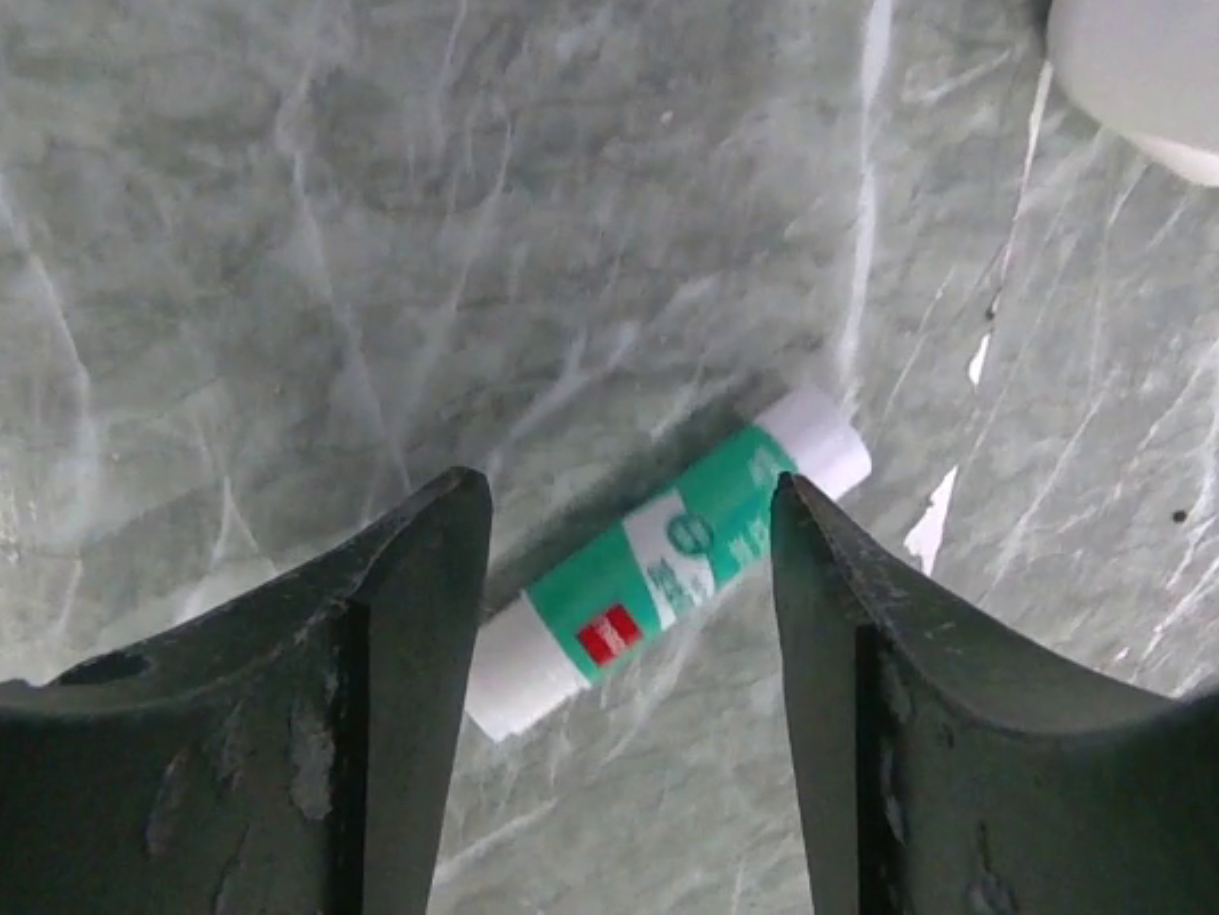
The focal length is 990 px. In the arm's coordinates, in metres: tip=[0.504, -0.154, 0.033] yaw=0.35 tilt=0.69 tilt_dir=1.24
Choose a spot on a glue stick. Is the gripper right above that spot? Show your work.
Glue stick: at (673, 561)
Where the gripper would land: (582, 443)
Error right in the image: about 0.011 m
Error up in the image: about -0.020 m
Image right, in the arm's axes = (cos(yaw), sin(yaw)) = (cos(0.35), sin(0.35)) = (0.939, 0.343)
Image up, in the arm's axes = (-sin(yaw), cos(yaw)) = (-0.343, 0.939)
Move = error right * image right + error up * image up = 0.011 * (0.939, 0.343) + (-0.020) * (-0.343, 0.939) = (0.017, -0.015) m
Target = tip + move = (0.504, -0.154) + (0.017, -0.015) = (0.521, -0.169) m
Distance to move = sqrt(0.017^2 + (-0.015)^2) = 0.023 m
Lined up (within 0.02 m)? 0.023 >= 0.02, so no
